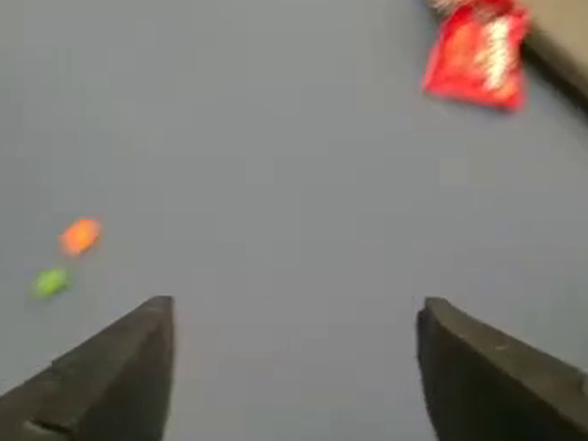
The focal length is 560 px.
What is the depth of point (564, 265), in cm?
36.0
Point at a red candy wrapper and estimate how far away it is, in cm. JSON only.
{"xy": [474, 66], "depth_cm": 40.6}
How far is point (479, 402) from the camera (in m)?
0.08
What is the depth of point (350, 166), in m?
0.37
